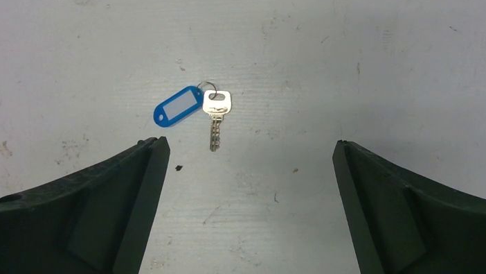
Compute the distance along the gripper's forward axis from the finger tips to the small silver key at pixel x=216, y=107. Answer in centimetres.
~8.7 centimetres
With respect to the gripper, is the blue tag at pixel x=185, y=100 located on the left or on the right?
left
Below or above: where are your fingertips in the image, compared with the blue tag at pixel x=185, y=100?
below
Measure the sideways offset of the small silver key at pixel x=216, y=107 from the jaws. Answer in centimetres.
left by 3.1 centimetres
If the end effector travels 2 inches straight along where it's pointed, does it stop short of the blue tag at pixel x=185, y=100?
yes
